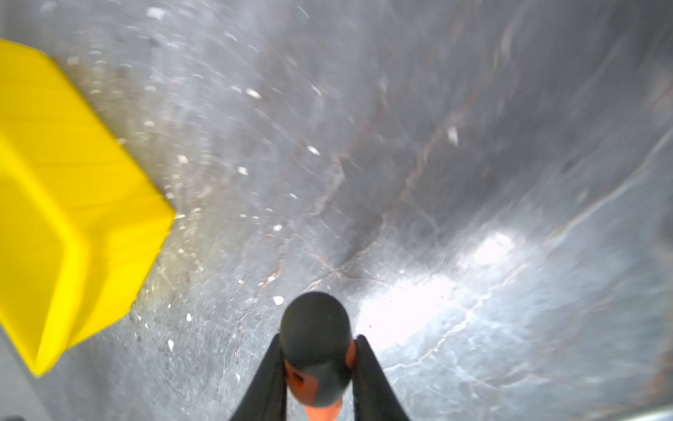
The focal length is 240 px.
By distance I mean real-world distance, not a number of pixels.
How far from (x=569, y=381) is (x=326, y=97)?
0.643 ft

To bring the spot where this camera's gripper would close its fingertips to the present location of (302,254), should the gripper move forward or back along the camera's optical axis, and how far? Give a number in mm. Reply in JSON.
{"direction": "forward", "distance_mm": 76}

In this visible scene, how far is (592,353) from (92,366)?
53.9cm

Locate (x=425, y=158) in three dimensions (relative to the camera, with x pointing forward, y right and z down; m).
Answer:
(0.129, 0.056, -0.026)

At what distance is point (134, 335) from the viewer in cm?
28.0

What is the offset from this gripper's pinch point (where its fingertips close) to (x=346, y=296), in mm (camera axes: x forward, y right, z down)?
(69, 17, 6)

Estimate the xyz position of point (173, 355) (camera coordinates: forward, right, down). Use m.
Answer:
(0.256, -0.163, 0.149)

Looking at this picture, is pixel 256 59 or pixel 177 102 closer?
pixel 256 59

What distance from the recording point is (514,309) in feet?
0.416

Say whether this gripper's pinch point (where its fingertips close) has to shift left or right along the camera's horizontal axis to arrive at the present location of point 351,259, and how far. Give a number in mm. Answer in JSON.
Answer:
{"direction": "right", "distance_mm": 19}

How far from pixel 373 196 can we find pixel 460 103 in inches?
2.48

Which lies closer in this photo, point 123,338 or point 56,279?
point 56,279

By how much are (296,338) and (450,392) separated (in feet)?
0.452

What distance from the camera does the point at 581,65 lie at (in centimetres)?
10.1

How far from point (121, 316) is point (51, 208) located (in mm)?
173

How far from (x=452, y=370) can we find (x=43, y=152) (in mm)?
296

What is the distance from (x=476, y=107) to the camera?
117mm

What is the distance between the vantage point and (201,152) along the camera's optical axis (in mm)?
188

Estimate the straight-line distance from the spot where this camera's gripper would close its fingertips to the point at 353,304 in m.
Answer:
0.072

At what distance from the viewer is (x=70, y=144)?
0.578 feet

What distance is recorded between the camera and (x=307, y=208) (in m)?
0.162

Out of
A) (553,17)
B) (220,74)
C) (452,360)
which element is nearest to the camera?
(553,17)

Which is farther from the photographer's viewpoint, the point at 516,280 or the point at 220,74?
the point at 220,74

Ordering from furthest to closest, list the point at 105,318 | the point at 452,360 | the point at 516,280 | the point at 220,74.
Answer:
the point at 105,318 → the point at 220,74 → the point at 452,360 → the point at 516,280

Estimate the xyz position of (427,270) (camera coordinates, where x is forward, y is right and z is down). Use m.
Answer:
(0.140, 0.061, 0.034)

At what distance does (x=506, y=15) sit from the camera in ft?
0.350

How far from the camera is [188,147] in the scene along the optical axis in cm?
19.1
